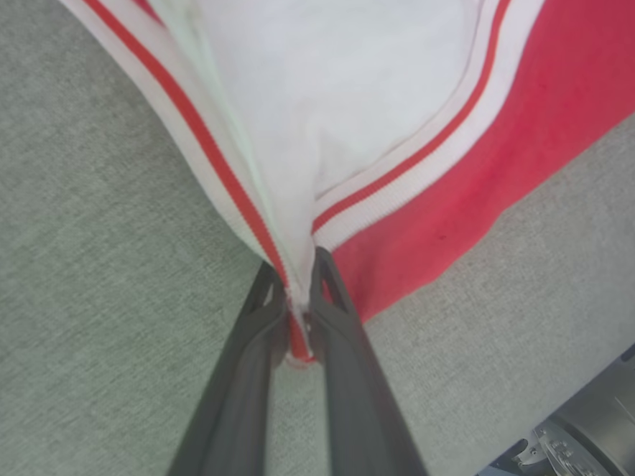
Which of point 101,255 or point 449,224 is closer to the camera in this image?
point 101,255

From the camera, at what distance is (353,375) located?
6.5cm

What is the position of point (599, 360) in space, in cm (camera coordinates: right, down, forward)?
(14.7, 6.4, 18.0)

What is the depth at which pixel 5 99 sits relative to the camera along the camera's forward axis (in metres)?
0.10

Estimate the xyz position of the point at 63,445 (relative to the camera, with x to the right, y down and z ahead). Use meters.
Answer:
(-0.087, 0.072, 0.117)

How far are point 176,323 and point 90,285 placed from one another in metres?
0.03

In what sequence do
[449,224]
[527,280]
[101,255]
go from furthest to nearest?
[527,280]
[449,224]
[101,255]

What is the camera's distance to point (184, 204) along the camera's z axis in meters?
0.11

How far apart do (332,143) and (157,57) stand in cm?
5.5

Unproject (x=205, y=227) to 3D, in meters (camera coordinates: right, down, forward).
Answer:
(-0.036, -0.003, 0.113)

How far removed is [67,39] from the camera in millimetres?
95

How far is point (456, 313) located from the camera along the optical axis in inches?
5.69

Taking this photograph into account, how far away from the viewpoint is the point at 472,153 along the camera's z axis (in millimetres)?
121

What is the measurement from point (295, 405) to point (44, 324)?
3.54 inches

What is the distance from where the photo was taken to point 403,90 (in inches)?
4.38

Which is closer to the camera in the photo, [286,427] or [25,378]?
[25,378]

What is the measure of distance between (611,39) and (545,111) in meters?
0.04

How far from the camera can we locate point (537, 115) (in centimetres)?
12.6

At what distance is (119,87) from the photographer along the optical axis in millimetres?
100

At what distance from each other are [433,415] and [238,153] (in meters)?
0.14

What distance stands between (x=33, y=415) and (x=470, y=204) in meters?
0.17

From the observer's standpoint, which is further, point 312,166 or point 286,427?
point 286,427

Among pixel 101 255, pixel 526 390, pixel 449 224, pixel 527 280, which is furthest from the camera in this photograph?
pixel 526 390
